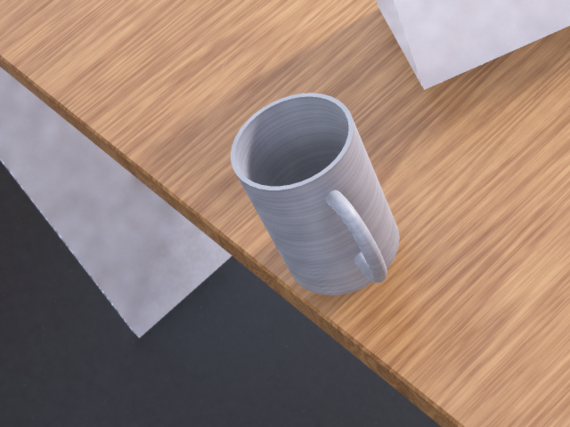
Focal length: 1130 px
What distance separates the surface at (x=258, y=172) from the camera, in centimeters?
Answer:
72.0 cm.
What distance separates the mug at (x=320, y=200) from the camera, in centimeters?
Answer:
66.4 cm.
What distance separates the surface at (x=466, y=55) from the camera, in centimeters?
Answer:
81.1 cm.
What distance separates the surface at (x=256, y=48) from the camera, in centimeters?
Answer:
91.9 cm.
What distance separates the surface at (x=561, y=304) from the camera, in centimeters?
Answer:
67.2 cm.
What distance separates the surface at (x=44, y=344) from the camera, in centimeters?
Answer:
206.1 cm.
